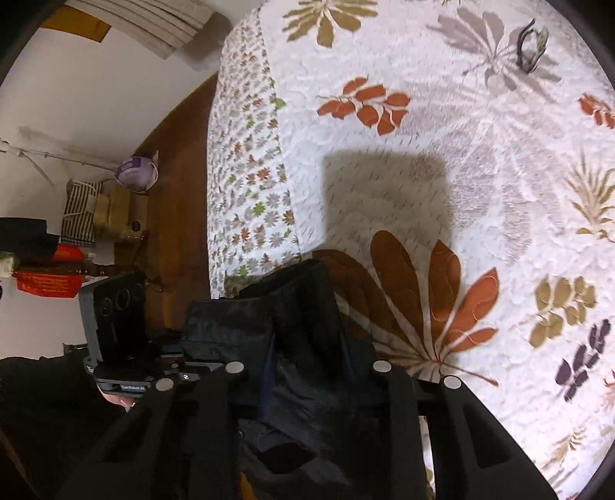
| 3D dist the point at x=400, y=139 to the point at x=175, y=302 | 50.4 inches |
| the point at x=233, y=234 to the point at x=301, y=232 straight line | 3.3 inches |
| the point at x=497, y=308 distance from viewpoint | 5.2 inches |
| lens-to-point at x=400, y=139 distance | 6.1 inches |
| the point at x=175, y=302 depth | 44.2 inches |
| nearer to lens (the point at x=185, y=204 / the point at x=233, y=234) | the point at x=233, y=234 |
